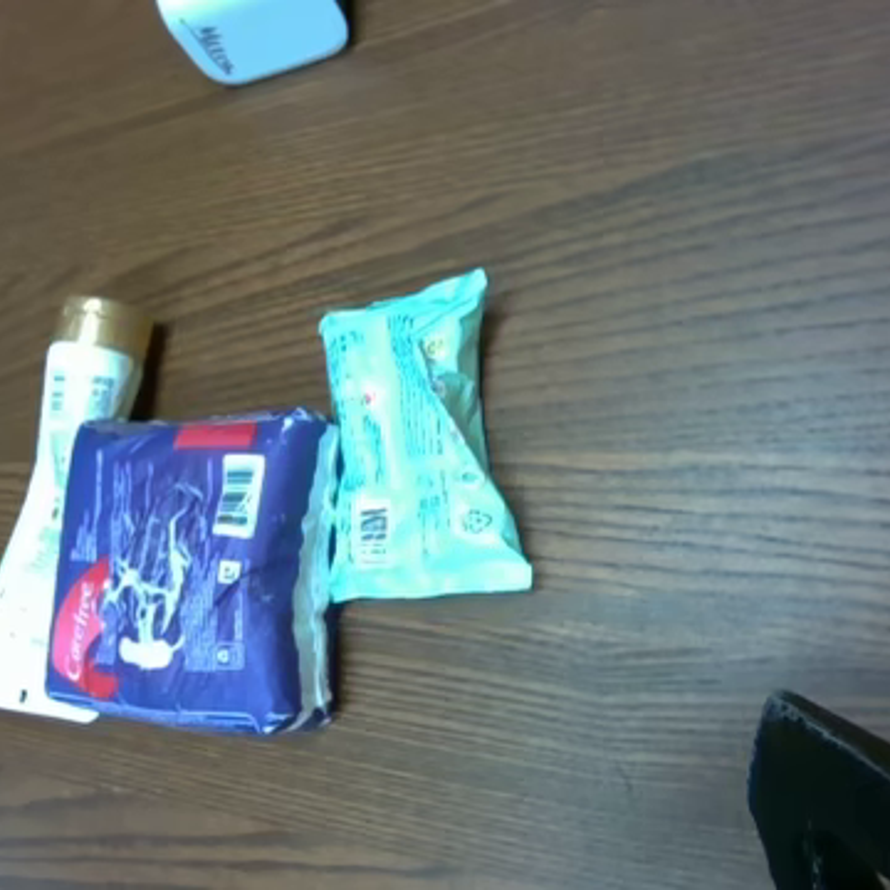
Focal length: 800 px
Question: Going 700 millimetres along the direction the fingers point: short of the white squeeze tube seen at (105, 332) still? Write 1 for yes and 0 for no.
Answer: 0

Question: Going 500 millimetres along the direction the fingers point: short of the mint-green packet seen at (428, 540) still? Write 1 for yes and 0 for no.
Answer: 0

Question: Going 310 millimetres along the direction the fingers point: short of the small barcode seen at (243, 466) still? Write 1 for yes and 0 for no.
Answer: 0

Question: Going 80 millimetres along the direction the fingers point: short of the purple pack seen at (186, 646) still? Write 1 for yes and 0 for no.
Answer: 1

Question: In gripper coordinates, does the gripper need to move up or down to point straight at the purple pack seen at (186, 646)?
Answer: In the gripper's frame, the vertical direction toward the purple pack seen at (186, 646) is down.

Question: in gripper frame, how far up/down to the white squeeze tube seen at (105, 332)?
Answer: The up/down move of the end effector in its own frame that lines it up with the white squeeze tube seen at (105, 332) is 1.8 inches down.

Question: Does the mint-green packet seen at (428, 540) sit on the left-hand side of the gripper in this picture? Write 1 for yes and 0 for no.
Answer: 0

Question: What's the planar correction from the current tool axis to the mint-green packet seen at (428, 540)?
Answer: The sideways and vertical offset from the gripper's axis to the mint-green packet seen at (428, 540) is 1.0 inches to the right and 3.8 inches down.

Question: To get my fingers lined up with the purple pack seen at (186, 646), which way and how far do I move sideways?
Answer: Measured sideways from the fingers, the position of the purple pack seen at (186, 646) is 2.7 inches to the left.

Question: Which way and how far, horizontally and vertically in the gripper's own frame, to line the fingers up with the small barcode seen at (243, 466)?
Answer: The alignment correction needed for the small barcode seen at (243, 466) in the gripper's frame is 1.9 inches to the left and 2.8 inches down.

